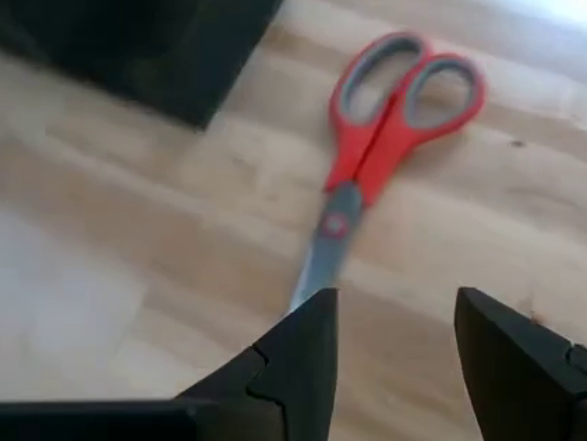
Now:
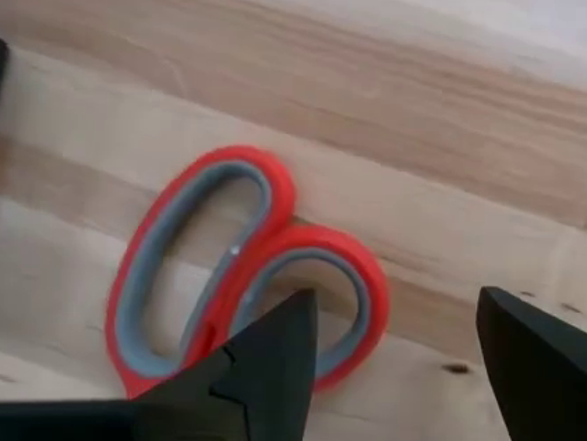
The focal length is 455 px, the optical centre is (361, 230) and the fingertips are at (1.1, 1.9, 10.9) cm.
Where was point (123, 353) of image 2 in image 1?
[340, 113]
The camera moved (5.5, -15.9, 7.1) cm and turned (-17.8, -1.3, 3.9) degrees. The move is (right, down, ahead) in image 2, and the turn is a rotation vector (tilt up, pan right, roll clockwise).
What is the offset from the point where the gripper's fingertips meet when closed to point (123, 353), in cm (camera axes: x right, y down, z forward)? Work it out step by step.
Match in image 1: (340, 113)
Lens distortion: small
With the camera's turn undone = (340, 113) rotated by (17.8, 1.3, -3.9) degrees = (334, -55)
Shift in y = -55 - 353 = -408 px
Pixels from centre = -55 - 230 = -285 px
Depth = (focal length * move down - pixels from centre * move ahead) / shift = (455 * (-15.9) - (-285) * 7.1) / (-408) = (-7234.5 - (-2023.5)) / (-408) = -5211 / (-408) = 12.8 cm
Right of the camera = (x - centre x) * depth / focal length = (123 - 361) * 12.8 / 455 = -6.7 cm
Down from the camera = (y - centre y) * depth / focal length = (353 - 230) * 12.8 / 455 = 3.5 cm
Offset = (right, down, depth) - fingertips = (-6.7, 3.5, 12.8) - (1.1, 1.9, 10.9) = (-7.8, 1.6, 1.9) cm
If I closed now, would that point be between the fingertips? no
